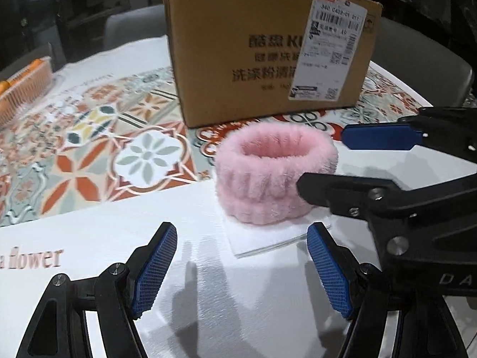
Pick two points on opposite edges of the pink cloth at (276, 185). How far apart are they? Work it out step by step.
Physical size ≈ 6.7 cm
Opposite edges: (276, 123), (276, 221)
Size in pixels = 221 - 123 = 98 px
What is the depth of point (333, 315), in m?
0.11
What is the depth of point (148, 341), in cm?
9.6
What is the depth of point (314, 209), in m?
0.16
